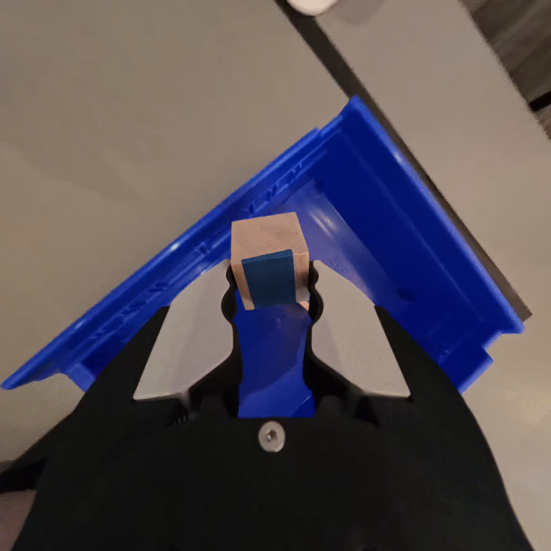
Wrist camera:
- Please compare pixel (x=330, y=130) and pixel (x=33, y=299) and say which is nearer to the camera.
- Pixel (x=330, y=130).
- How much deeper does pixel (x=218, y=7) sit in the image than pixel (x=376, y=492)?
- 191 millimetres.
- Pixel (x=218, y=7) is how far from pixel (x=431, y=347)?
- 392 millimetres.
- How far does pixel (x=431, y=347) lie from the point of view of this shot?
- 209 millimetres.
- the depth at pixel (x=382, y=367)?
- 69 millimetres.
- What's the range from the camera to pixel (x=109, y=387)?
- 64 millimetres.
- Can you measure pixel (x=33, y=299) to pixel (x=330, y=130)?
- 306 millimetres.
